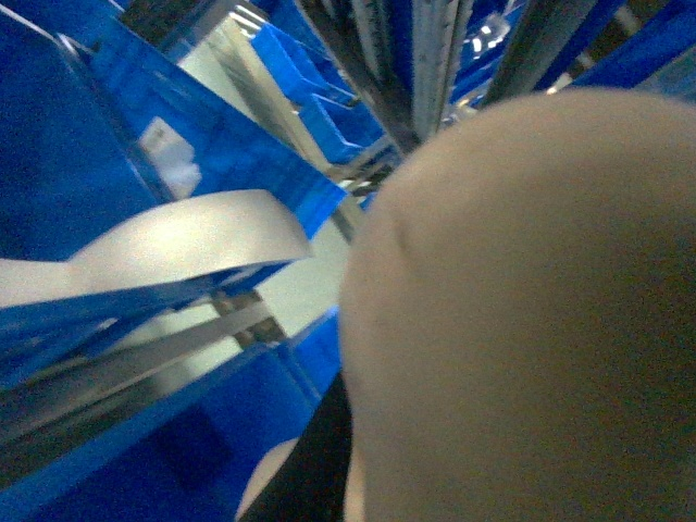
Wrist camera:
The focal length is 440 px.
What distance separates the blurred beige mass at pixel column 522, row 315 from the camera, in cm?
5.5 cm
Which is at a greater distance from the camera, pixel column 202, row 141 or pixel column 376, row 287?
Pixel column 202, row 141
Distance, pixel column 505, row 463 to pixel column 513, row 492, in cm?
0.3 cm
Based on this photo, what's the distance between the blurred beige mass at pixel column 522, row 315 and pixel column 376, row 287, in cm?
2.2 cm
Range to pixel column 612, row 425, in cm?
5.1 cm
What depth would a depth sensor at the camera report for pixel column 513, row 492, in cm?
5.4 cm
Tell me how far it is between pixel column 651, row 338 and pixel column 447, row 185. (in cm)
3.2 cm
How far into the scene is pixel column 505, row 463, counting from the camera, in cm?
5.4 cm
